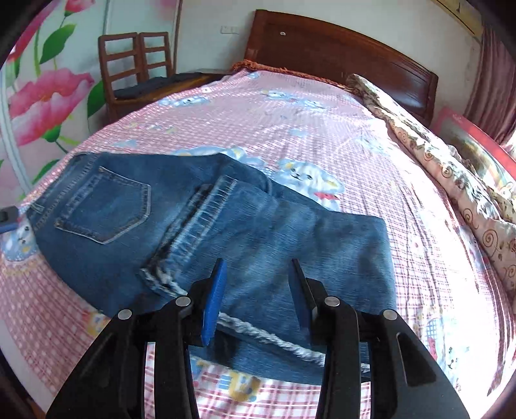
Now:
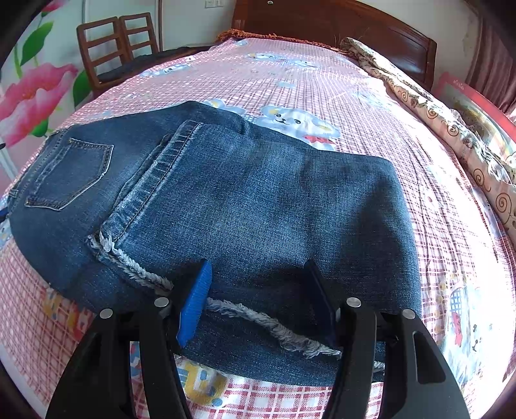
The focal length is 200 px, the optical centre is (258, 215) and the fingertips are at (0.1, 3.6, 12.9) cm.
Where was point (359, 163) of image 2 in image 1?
[359, 223]
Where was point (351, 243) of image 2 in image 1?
[351, 280]
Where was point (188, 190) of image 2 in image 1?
[228, 239]
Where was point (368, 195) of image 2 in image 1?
[365, 246]
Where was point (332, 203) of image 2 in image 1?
[338, 251]
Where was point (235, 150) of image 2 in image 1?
[263, 208]
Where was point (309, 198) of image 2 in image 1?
[320, 247]
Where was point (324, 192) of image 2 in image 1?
[332, 243]
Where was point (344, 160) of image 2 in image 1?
[347, 220]
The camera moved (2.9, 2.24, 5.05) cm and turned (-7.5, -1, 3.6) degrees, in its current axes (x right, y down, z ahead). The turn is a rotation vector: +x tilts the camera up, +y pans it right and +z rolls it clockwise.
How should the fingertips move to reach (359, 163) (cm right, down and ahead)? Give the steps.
Match in image 1: (359, 223)
Lens distortion: too large to triangulate
Estimated depth ≈ 16.0 cm
Right of the camera ≈ 9.2 cm
Down from the camera ≈ -4.7 cm
From the fingertips = (right, down, depth) − fingertips = (9.2, -4.7, 16.0) − (0.1, 3.6, 12.9) = (9.1, -8.3, 3.1) cm
If I closed now, would that point be between the fingertips? no
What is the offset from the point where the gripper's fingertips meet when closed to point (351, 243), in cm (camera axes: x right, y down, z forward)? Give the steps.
Match in image 1: (351, 280)
Lens distortion: too large to triangulate
Estimated depth ≈ 12.1 cm
Right of the camera ≈ 6.1 cm
Down from the camera ≈ 1.9 cm
From the fingertips = (right, down, depth) − fingertips = (6.1, 1.9, 12.1) − (0.1, 3.6, 12.9) = (6.0, -1.7, -0.8) cm
If I closed now, would that point be between the fingertips? no
